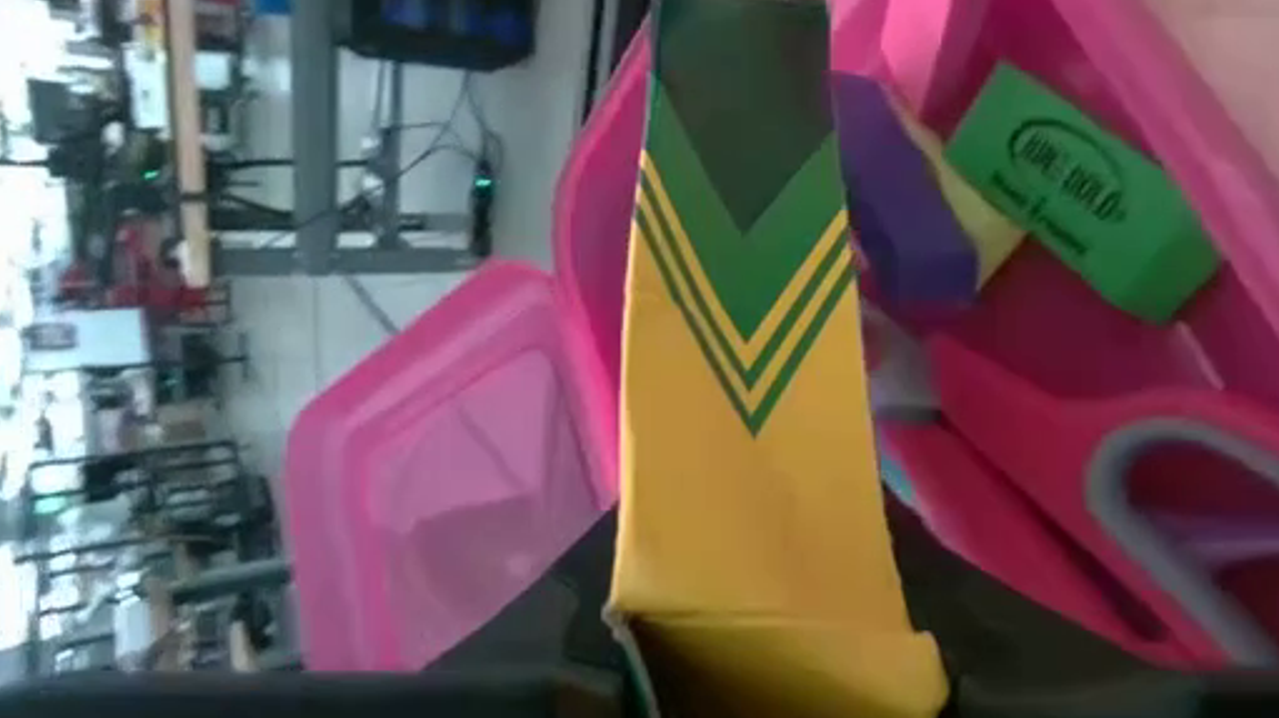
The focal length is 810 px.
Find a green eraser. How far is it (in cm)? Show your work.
Location: (1087, 186)
Edges: (977, 100), (1197, 289)
Span in pixels = sqrt((1197 - 977)^2 + (289 - 100)^2) = 290 px
Actual span: about 4.8 cm
Depth = focal length * actual span / span in pixels = 810 * 4.8 / 290 = 13.4 cm
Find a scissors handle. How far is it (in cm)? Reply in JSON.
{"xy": [1212, 511], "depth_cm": 12.3}
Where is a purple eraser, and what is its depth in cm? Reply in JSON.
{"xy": [912, 223], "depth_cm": 14.2}
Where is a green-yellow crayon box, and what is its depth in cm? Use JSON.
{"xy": [749, 336], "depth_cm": 8.2}
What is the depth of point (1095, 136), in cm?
12.9
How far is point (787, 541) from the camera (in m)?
0.069
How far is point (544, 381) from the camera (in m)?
0.252
